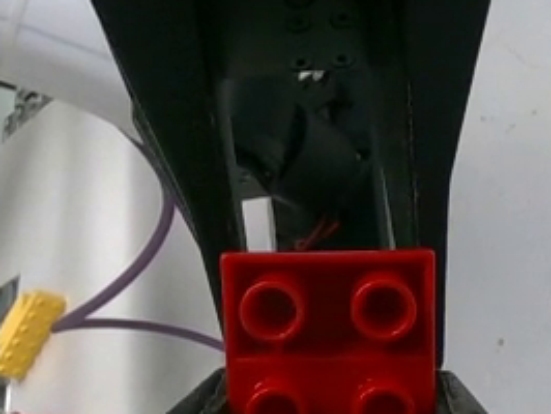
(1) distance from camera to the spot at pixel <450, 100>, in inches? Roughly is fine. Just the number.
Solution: 6
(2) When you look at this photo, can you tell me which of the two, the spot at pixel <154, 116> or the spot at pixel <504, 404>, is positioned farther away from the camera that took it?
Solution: spot at pixel <504, 404>
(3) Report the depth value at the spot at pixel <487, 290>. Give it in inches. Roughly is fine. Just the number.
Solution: 18
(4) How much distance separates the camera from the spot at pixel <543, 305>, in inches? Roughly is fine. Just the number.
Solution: 17
